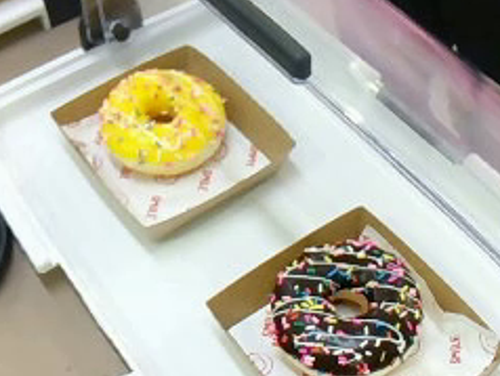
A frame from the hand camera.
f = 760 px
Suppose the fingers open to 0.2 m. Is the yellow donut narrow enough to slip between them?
Yes
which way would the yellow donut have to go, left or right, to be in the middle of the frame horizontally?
right
